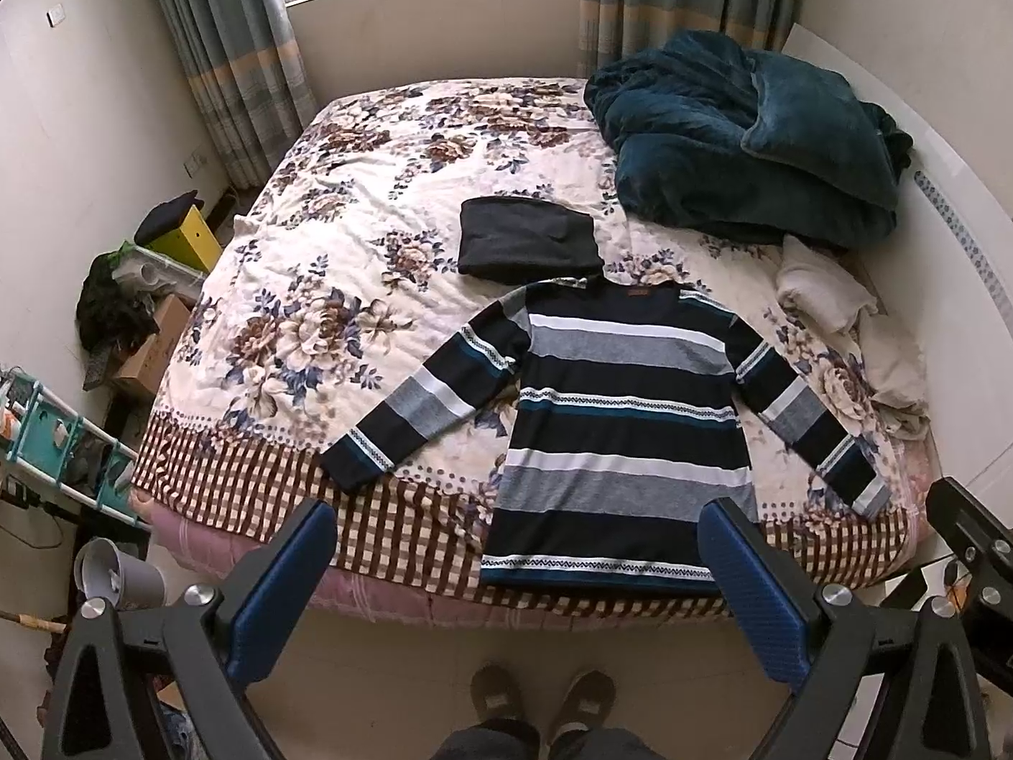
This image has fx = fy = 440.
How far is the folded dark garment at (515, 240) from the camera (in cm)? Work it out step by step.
True size ≈ 27.8 cm
Endpoints: (460, 238), (597, 245)
Size in the image = sqrt((597 - 460)^2 + (245 - 238)^2) = 137 px
Distance from the camera = focal length * true size / size in the image = 440 * 27.8 / 137 = 89.3 cm
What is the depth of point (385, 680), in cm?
82.7
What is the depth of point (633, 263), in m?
0.855
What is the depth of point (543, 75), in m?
1.486
